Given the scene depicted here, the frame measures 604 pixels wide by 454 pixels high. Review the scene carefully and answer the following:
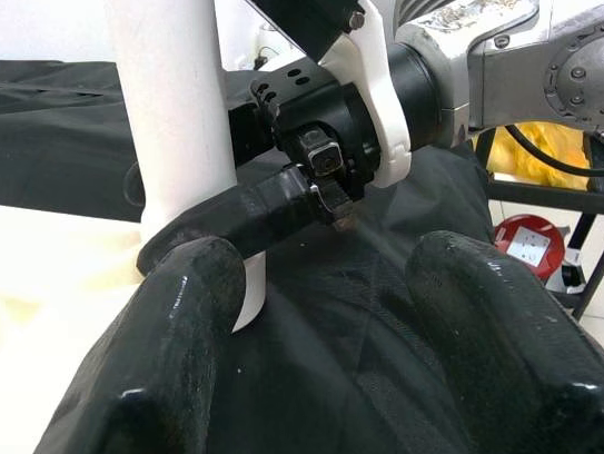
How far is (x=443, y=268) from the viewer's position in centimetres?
8.4

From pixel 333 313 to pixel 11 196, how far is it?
0.838ft

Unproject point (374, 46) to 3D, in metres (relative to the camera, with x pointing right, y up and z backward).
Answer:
(0.025, 0.062, -0.157)

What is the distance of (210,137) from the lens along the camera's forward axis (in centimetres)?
15.1

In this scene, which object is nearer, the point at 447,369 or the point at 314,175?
the point at 447,369

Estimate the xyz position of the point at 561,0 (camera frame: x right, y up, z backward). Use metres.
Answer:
(0.099, 0.086, -0.176)

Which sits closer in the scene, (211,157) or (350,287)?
(211,157)

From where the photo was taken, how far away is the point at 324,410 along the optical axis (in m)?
0.177

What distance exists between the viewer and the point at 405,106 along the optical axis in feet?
0.584

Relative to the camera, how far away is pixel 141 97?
0.466 feet

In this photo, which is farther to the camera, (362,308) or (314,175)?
(362,308)

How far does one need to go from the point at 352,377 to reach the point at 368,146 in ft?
0.313

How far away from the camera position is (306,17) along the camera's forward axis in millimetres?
139

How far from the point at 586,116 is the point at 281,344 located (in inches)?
6.19

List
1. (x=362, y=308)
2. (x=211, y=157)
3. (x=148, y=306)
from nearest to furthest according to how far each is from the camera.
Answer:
(x=148, y=306) < (x=211, y=157) < (x=362, y=308)

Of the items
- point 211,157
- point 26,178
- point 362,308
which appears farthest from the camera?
point 26,178

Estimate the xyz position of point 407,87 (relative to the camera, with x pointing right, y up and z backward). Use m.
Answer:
(0.041, 0.054, -0.178)

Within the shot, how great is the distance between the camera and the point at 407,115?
7.05 inches

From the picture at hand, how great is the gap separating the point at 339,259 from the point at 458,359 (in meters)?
0.174

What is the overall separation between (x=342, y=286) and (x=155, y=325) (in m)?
0.178

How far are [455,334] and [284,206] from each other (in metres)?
0.085

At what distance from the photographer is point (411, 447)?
165 mm

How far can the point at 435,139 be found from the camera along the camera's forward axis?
19.7 cm
